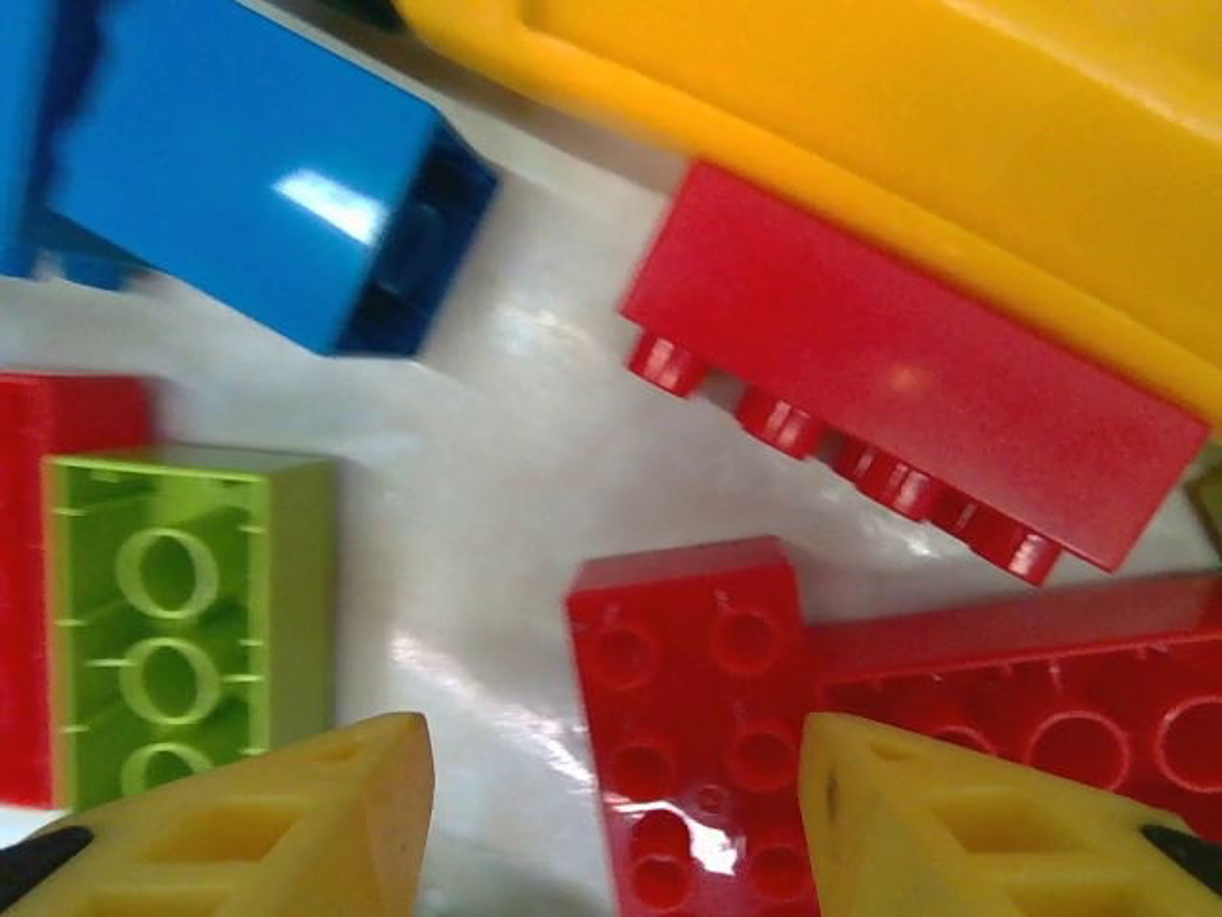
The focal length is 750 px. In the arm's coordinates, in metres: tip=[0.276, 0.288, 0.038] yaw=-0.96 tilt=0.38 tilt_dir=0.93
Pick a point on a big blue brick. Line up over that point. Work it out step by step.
Big blue brick: at (249, 172)
Going straight down, the gripper lands at: (623, 719)
Error right in the image ≈ -0.042 m
Error up in the image ≈ 0.069 m
Image right, in the arm's axes = (cos(yaw), sin(yaw)) = (cos(-0.96), sin(-0.96)) = (0.574, -0.819)
Image up, in the arm's axes = (-sin(yaw), cos(yaw)) = (0.819, 0.574)
Move = error right × image right + error up × image up = -0.042 × (0.574, -0.819) + 0.069 × (0.819, 0.574) = (0.032, 0.074) m
Target = tip + move = (0.276, 0.288) + (0.032, 0.074) = (0.308, 0.362) m
Length of the move = √(0.032² + 0.074²) = 0.081 m
Lined up to begin with (within 0.02 m)? 0.081 ≥ 0.02, so no
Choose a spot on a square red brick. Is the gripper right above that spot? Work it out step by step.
Square red brick: at (697, 726)
Going straight down, the gripper lands at: (623, 719)
Error right in the image ≈ 0.010 m
Error up in the image ≈ -0.001 m
Image right, in the arm's axes = (cos(yaw), sin(yaw)) = (cos(-0.96), sin(-0.96)) = (0.574, -0.819)
Image up, in the arm's axes = (-sin(yaw), cos(yaw)) = (0.819, 0.574)
Move = error right × image right + error up × image up = 0.010 × (0.574, -0.819) + (-0.001) × (0.819, 0.574) = (0.005, -0.009) m
Target = tip + move = (0.276, 0.288) + (0.005, -0.009) = (0.281, 0.279) m
Length of the move = √(0.005² + (-0.009)²) = 0.010 m
Lined up (within 0.02 m)? 0.010 < 0.02, so yes
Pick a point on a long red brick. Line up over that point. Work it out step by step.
Long red brick: at (917, 363)
Going straight down, the gripper lands at: (623, 719)
Error right in the image ≈ 0.034 m
Error up in the image ≈ 0.047 m
Image right, in the arm's axes = (cos(yaw), sin(yaw)) = (cos(-0.96), sin(-0.96)) = (0.574, -0.819)
Image up, in the arm's axes = (-sin(yaw), cos(yaw)) = (0.819, 0.574)
Move = error right × image right + error up × image up = 0.034 × (0.574, -0.819) + 0.047 × (0.819, 0.574) = (0.058, -0.001) m
Target = tip + move = (0.276, 0.288) + (0.058, -0.001) = (0.334, 0.287) m
Length of the move = √(0.058² + (-0.001)²) = 0.058 m
Lined up to begin with (within 0.02 m)? 0.058 ≥ 0.02, so no
